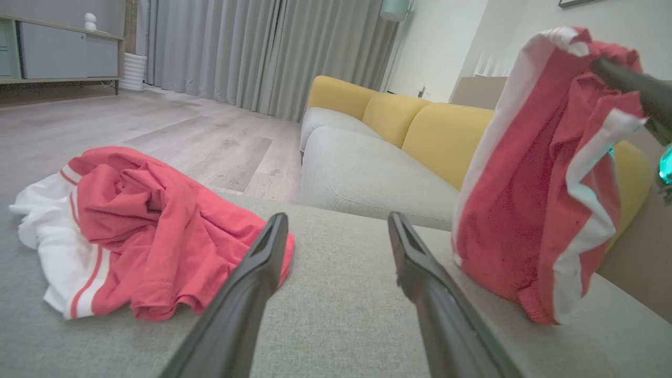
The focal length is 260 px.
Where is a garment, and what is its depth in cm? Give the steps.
Position in the image: (537, 218)
Opposite edges: (500, 295), (610, 44)
Span in pixels = √((610 − 500)² + (295 − 44)²) = 274 px
Physical span ≈ 27.0 cm
Depth = focal length × physical span / span in pixels = 260 × 27.0 / 274 = 25.6 cm
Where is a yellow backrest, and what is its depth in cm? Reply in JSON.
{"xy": [390, 112], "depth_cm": 199.5}
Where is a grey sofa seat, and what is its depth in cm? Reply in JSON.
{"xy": [365, 180], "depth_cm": 72.8}
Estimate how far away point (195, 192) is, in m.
0.297
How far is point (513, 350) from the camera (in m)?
0.248
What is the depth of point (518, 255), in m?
0.286
